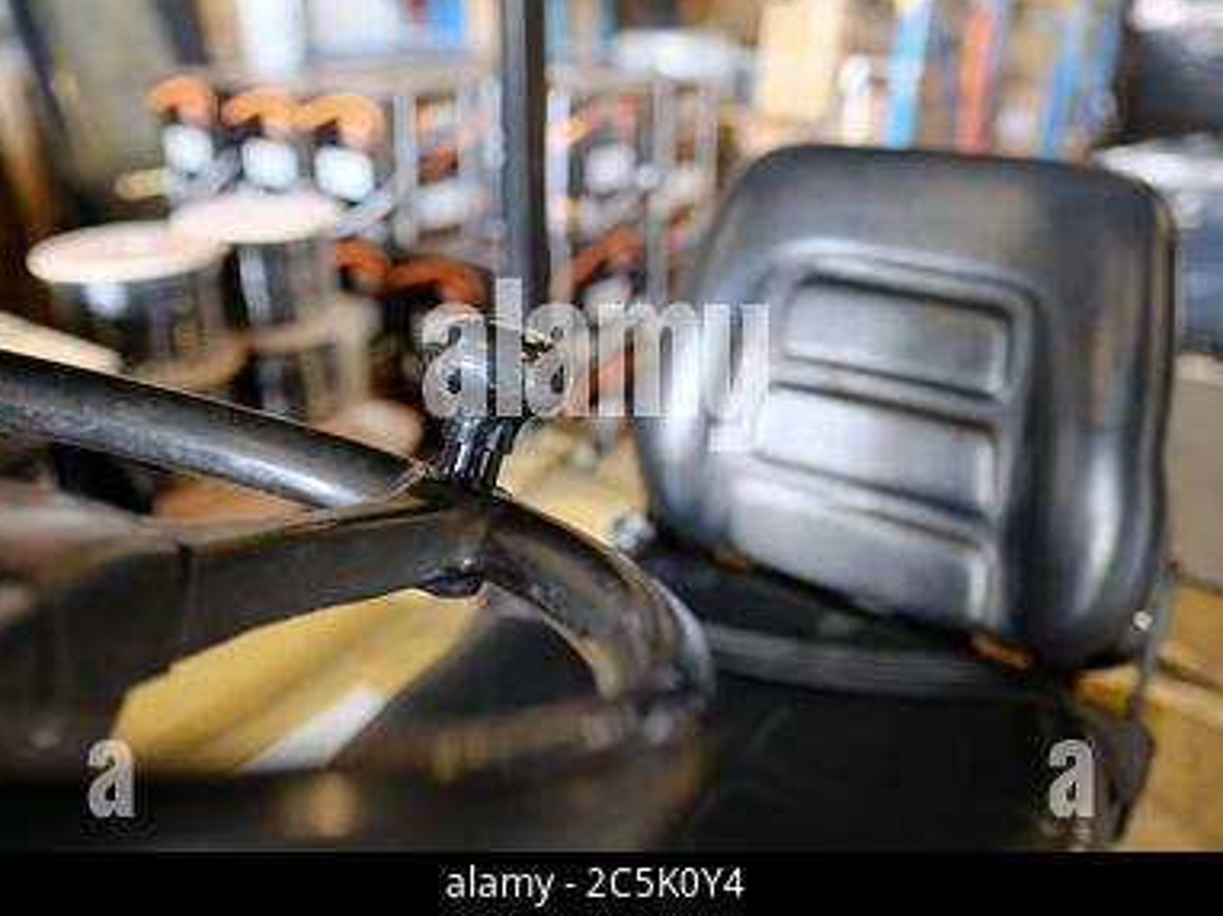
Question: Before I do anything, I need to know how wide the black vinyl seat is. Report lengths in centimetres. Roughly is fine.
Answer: It's about 43 cm across.

